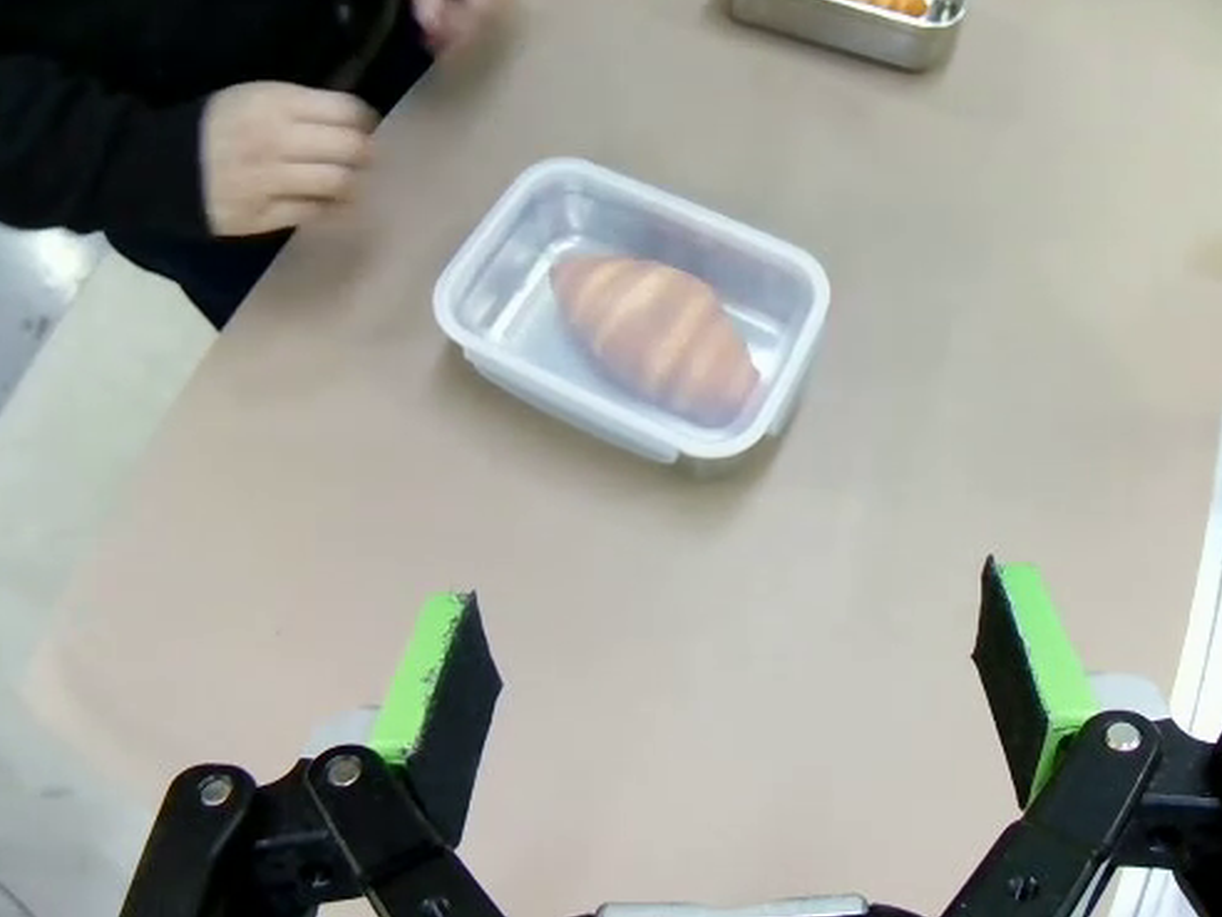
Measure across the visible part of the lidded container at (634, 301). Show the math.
True size ≈ 19.8 cm
Edges: (466, 241), (798, 387)
Size in the image = sqrt((798 - 466)^2 + (387 - 241)^2) = 363 px
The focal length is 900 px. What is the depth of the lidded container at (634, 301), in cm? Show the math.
Depth = focal length * true size / size in the image = 900 * 19.8 / 363 = 49.1 cm
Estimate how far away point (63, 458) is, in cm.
139.0
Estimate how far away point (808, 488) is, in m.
0.478
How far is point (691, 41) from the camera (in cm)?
64.8
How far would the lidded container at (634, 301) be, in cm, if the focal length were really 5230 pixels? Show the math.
Depth = focal length * true size / size in the image = 5230 * 19.8 / 363 = 285.3 cm
